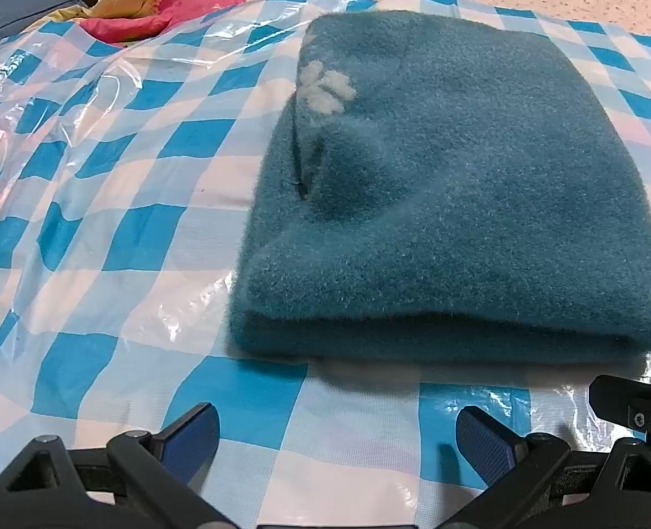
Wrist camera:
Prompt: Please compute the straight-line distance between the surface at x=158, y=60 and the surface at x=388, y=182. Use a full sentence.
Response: Measured point to point, the surface at x=158, y=60 and the surface at x=388, y=182 are 40.8 centimetres apart.

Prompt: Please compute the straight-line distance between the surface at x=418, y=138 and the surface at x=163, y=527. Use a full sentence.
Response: Measured point to point, the surface at x=418, y=138 and the surface at x=163, y=527 are 20.2 centimetres apart.

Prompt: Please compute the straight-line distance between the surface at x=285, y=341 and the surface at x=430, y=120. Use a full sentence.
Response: Measured point to point, the surface at x=285, y=341 and the surface at x=430, y=120 are 14.0 centimetres apart.

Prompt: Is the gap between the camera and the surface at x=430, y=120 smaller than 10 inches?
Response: yes

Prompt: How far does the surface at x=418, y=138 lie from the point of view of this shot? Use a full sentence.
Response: Looking through the camera, the surface at x=418, y=138 is about 20.8 centimetres away.

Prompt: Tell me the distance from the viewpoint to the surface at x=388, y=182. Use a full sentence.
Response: The surface at x=388, y=182 is at a depth of 19.2 centimetres.

